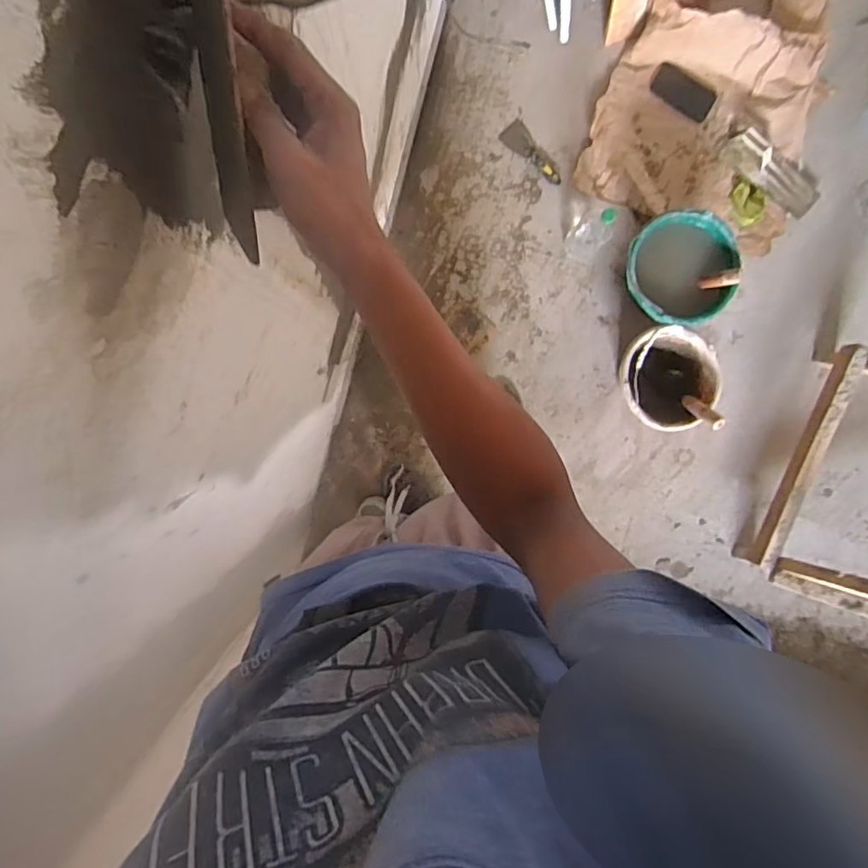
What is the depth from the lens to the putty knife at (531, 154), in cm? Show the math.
Opposite edges: (506, 126), (561, 182)
Physical span across the view ≈ 21.1 cm
Span in pixels = √((561 − 506)² + (182 − 126)²) = 78 px
Focal length ≈ 550 px
Depth = focal length × physical span ÷ span in pixels = 550 × 21.1 ÷ 78 = 148.8 cm
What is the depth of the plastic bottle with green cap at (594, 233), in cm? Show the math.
Opposite edges: (566, 233), (613, 232)
Physical span across the view ≈ 11.6 cm
Span in pixels = √((613 − 566)² + (233 − 232)²) = 47 px
Depth = focal length × physical span ÷ span in pixels = 550 × 11.6 ÷ 47 = 135.7 cm
